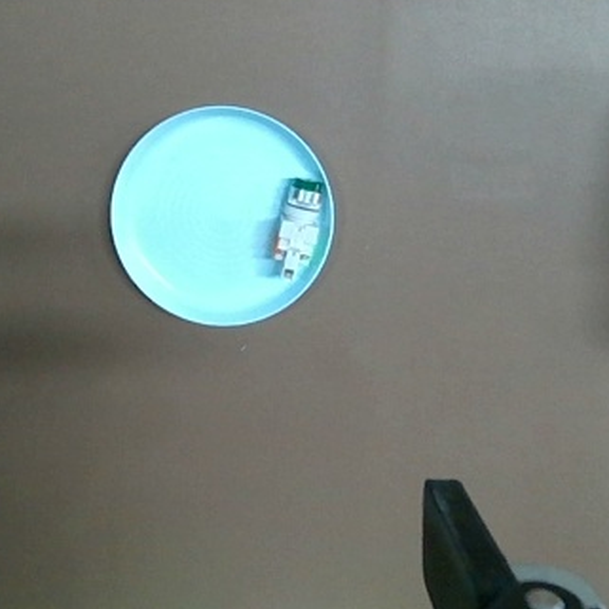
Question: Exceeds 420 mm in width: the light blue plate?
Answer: No.

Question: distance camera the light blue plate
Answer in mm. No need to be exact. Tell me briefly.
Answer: Roughly 631 mm from the viewpoint.

